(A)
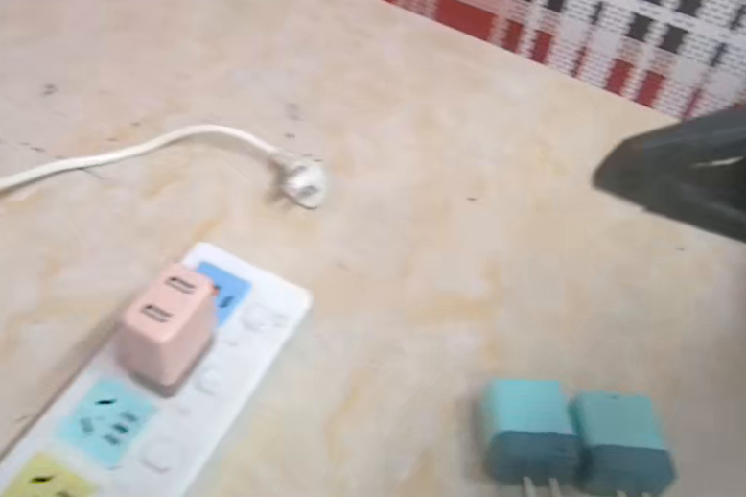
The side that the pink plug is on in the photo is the left.
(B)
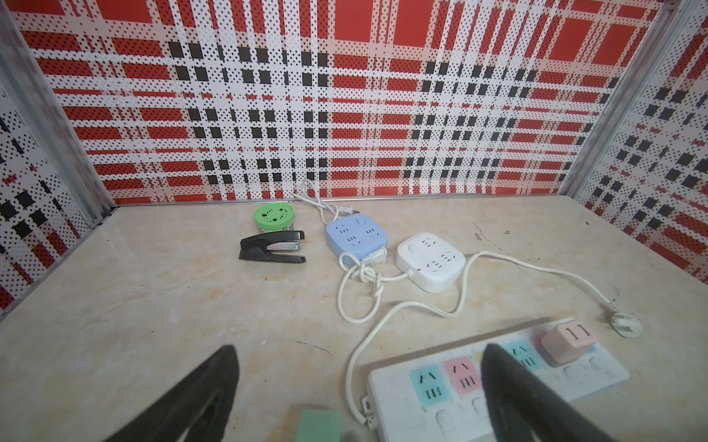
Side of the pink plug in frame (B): right.
